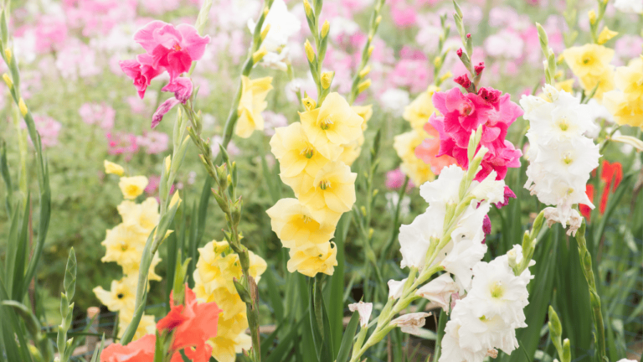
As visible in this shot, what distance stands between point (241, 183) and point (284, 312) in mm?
1090

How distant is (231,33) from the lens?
330 centimetres

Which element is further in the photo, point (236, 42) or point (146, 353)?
point (236, 42)

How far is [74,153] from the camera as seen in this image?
221 centimetres

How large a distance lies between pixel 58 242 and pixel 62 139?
2.10 feet

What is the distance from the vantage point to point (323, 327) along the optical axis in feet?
2.87

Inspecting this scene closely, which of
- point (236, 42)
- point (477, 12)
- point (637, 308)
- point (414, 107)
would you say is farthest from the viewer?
point (477, 12)

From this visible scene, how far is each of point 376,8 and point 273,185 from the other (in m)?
0.54

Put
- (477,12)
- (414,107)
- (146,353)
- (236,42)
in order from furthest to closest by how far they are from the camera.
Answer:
(477,12), (236,42), (414,107), (146,353)

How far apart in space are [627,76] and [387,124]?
187 centimetres

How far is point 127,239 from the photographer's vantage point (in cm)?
117

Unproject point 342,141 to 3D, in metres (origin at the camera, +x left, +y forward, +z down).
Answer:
(-0.03, 0.74, -0.06)

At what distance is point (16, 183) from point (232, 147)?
1032 millimetres

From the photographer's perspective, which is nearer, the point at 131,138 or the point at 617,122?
the point at 617,122

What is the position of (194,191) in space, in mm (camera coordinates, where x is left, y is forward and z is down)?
(602, 2279, 50)

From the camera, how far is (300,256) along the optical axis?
804 mm

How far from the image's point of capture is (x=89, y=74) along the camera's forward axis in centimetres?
240

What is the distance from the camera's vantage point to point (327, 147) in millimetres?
732

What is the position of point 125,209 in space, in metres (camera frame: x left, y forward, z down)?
(0.48, 1.18, 0.07)

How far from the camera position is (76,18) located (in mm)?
2891

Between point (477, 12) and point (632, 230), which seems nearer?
point (632, 230)

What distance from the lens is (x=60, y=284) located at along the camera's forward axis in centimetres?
215

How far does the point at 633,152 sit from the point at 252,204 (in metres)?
1.68
